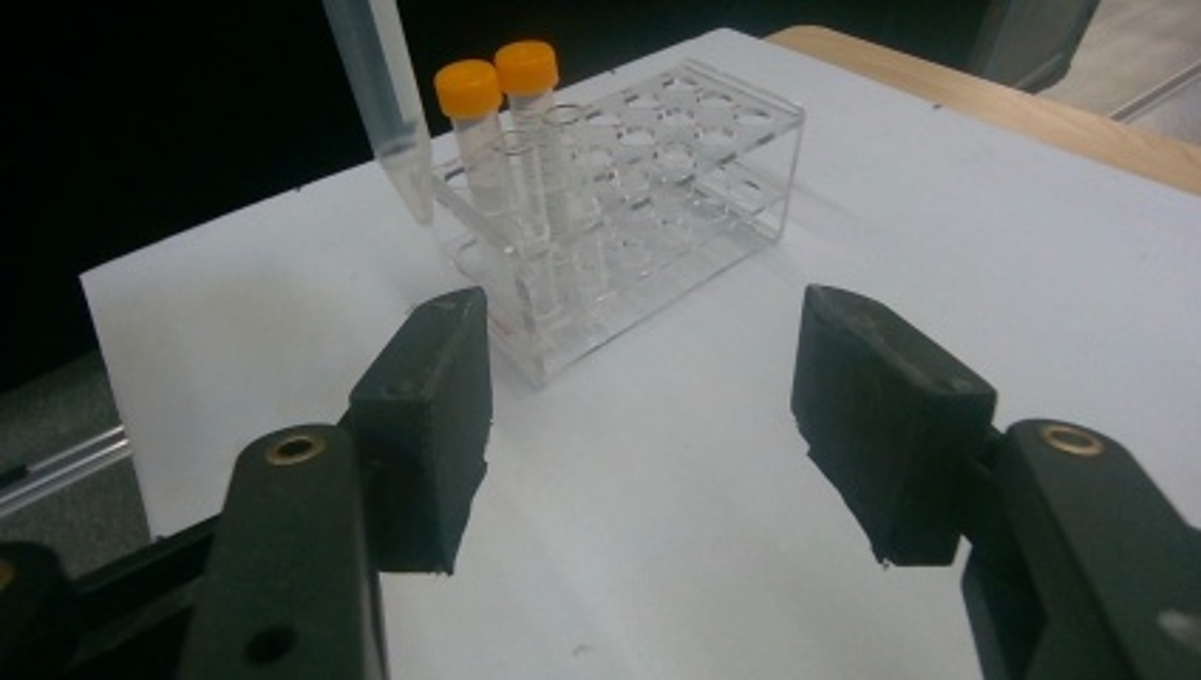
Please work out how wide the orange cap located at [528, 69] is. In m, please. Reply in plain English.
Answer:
0.020 m
